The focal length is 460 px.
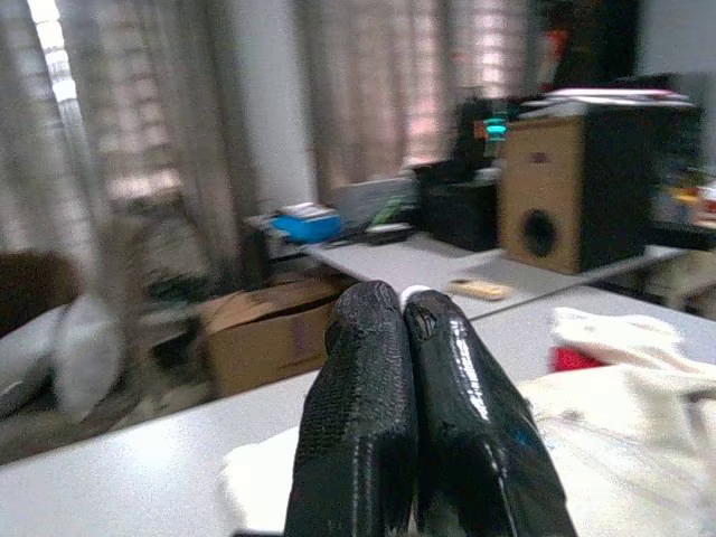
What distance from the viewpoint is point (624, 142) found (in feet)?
2.987

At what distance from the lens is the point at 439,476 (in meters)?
0.062

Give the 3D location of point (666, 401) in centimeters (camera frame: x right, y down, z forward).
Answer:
(27.3, 11.2, 39.8)

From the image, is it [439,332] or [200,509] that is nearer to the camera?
[439,332]

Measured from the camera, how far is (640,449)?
1.220ft

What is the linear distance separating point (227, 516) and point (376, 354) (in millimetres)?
458

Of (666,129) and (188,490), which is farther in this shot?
(666,129)

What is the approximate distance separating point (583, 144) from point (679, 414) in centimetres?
63.6

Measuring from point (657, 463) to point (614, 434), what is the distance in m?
0.035

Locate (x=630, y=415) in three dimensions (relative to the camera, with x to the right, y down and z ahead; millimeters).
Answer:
(240, 125, 397)

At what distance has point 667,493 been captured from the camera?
1.121 ft

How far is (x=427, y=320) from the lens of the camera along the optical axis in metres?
0.080

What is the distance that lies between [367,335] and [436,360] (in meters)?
0.012

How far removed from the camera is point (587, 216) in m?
0.925

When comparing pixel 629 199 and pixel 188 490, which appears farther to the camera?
pixel 629 199

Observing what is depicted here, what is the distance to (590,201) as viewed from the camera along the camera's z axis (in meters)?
0.918

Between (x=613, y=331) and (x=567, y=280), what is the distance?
29.3 cm

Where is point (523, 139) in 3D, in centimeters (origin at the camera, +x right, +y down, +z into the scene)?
(36.5, -30.1, 100.0)

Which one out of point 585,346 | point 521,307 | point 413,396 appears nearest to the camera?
point 413,396

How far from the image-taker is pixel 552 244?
981 millimetres

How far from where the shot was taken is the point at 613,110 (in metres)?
0.877

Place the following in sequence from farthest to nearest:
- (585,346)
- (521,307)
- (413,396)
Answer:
(521,307) → (585,346) → (413,396)

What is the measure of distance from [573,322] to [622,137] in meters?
0.434
